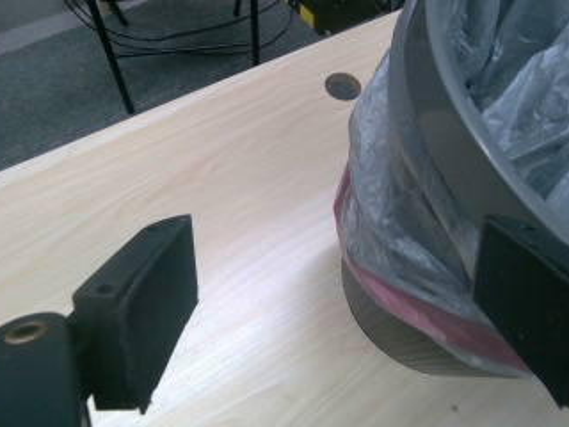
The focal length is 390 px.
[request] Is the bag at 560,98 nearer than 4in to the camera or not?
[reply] No.
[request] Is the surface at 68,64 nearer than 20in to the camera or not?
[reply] No.
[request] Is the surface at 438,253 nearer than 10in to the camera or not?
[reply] Yes.
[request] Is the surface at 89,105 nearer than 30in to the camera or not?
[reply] No.
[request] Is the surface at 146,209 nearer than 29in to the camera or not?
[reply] Yes.
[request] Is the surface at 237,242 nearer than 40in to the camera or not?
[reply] Yes.
